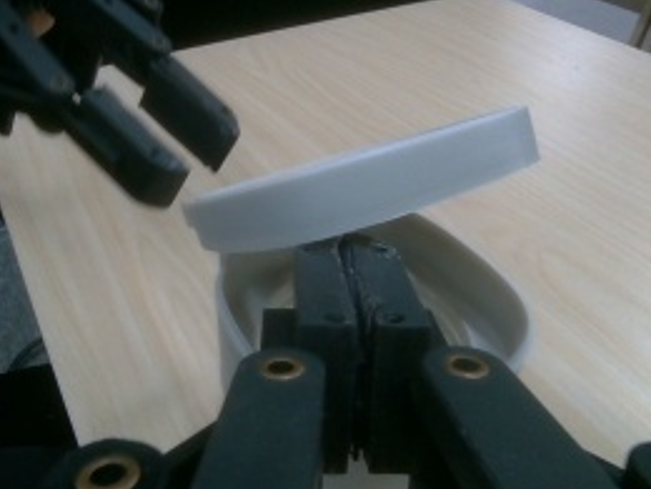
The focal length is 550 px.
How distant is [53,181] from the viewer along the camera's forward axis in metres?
0.344

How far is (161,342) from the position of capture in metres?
0.257

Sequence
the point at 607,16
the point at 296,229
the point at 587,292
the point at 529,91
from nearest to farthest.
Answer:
1. the point at 296,229
2. the point at 587,292
3. the point at 529,91
4. the point at 607,16

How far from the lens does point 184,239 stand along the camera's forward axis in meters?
0.312

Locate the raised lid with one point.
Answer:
(361, 184)

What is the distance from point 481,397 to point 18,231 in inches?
12.37

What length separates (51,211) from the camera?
0.323 m

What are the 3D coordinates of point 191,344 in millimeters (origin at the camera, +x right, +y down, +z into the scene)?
(-64, 48, 257)

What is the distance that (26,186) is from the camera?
0.340 m

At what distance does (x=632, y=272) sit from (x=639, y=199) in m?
0.077

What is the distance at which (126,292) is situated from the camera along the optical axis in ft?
0.916

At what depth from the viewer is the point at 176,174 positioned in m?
0.170

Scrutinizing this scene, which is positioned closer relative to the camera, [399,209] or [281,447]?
[281,447]

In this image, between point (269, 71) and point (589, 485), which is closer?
point (589, 485)

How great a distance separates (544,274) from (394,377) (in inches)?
10.00

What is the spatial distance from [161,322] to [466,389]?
0.222 metres

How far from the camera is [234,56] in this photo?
500mm

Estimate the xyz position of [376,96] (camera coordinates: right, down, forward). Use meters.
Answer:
(0.042, -0.123, 0.455)
